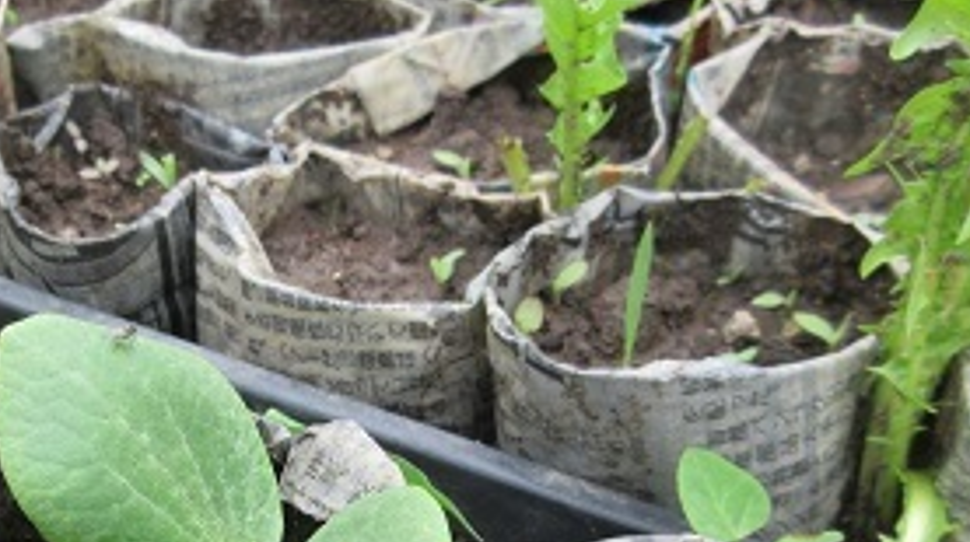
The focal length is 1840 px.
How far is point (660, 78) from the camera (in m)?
0.478
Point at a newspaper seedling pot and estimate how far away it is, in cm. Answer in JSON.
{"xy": [702, 389], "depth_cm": 37.5}
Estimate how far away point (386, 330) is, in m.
0.405
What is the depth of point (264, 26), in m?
0.531
